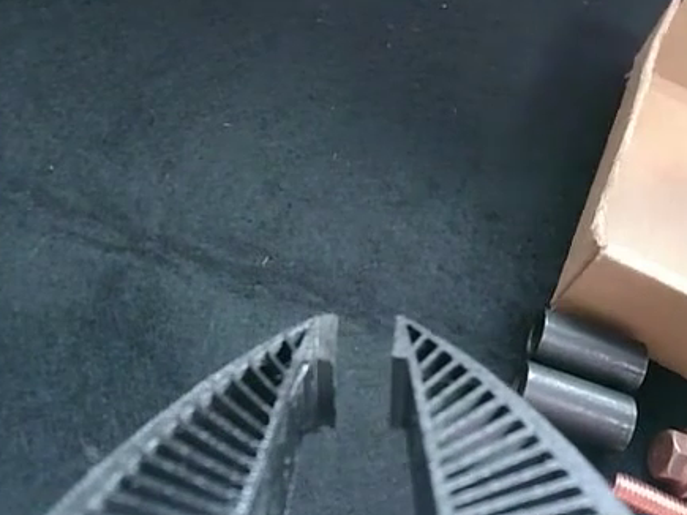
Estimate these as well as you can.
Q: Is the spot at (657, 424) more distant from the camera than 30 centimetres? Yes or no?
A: No
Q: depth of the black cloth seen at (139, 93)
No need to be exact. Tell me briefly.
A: About 25 centimetres.
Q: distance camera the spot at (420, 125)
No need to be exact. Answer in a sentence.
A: I'd estimate 27 centimetres.
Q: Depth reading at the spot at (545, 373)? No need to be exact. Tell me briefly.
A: Maybe 21 centimetres.
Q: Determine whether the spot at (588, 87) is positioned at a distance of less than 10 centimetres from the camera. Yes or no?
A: No
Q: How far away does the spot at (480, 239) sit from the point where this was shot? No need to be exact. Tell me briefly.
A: Somewhere near 25 centimetres.
